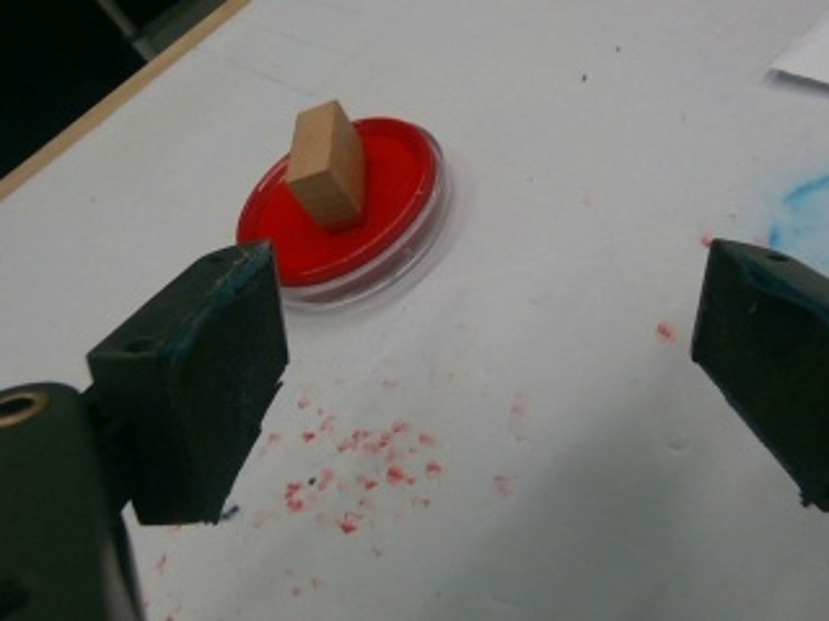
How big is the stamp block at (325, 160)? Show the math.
Real span ≈ 4.0 cm
Opposite edges: (325, 104), (325, 226)
Span in pixels = 226 - 104 = 122 px
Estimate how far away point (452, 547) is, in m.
0.13
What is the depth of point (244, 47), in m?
0.33
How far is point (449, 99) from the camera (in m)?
0.23
